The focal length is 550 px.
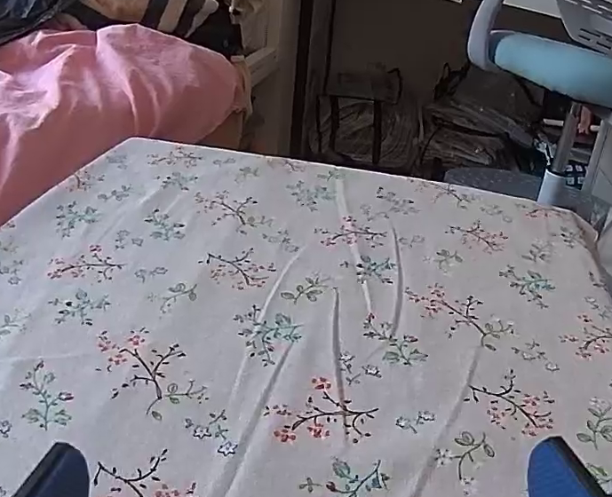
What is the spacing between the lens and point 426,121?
1594 millimetres

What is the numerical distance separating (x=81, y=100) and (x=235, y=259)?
33.8 cm

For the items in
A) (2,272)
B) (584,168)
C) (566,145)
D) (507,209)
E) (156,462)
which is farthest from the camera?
(584,168)

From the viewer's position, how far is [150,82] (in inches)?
27.34

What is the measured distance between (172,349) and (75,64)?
1.727 ft

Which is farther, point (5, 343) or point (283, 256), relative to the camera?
point (283, 256)

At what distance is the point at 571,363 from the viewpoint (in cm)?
33.0

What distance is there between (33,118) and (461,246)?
0.452 m

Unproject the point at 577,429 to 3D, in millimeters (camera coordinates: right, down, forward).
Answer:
(160, 103, 279)

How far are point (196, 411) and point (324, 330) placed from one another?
103 mm

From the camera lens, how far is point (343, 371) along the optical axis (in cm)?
31.6

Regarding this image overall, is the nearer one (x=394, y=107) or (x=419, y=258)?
(x=419, y=258)

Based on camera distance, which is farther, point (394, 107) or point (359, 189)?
point (394, 107)

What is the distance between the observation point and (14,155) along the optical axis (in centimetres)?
47.3

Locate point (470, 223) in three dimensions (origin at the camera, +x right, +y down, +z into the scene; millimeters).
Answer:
(150, -25, 487)

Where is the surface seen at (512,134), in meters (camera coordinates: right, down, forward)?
(0.629, -0.359, 1.575)

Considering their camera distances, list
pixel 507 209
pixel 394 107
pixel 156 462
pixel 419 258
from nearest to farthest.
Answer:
pixel 156 462 < pixel 419 258 < pixel 507 209 < pixel 394 107

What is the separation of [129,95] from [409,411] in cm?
54.6

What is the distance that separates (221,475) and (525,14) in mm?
1304

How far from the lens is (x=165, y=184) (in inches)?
19.87

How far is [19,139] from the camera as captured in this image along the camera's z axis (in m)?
0.489

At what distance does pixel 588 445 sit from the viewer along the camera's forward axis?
267 millimetres

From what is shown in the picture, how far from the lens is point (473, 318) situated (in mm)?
369
